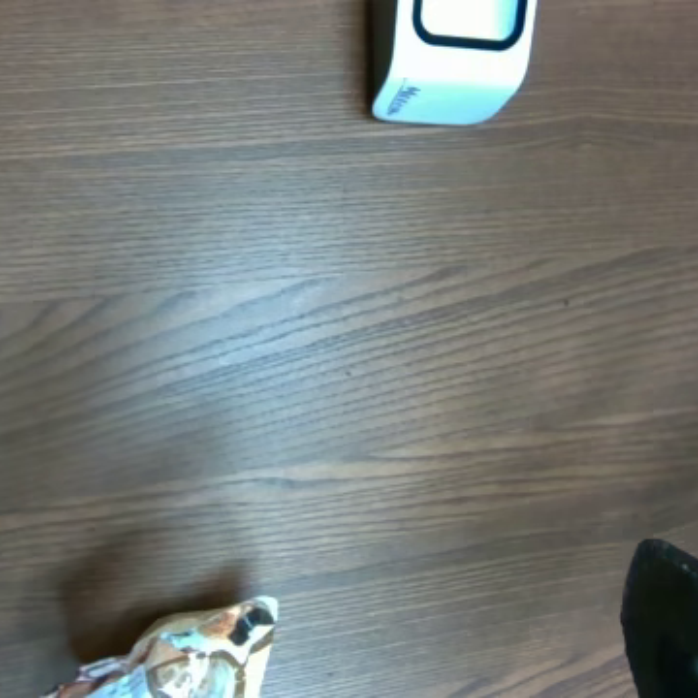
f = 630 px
The camera is separated from the colorful candy bag seen at 196,658 by 34 centimetres.
The side-to-side move that centers the gripper on the colorful candy bag seen at 196,658 is 5 centimetres left.
The distance separating the white scanner from the fingertips is 37 centimetres.
The gripper, to aim squarely at the colorful candy bag seen at 196,658, must move in the image down.
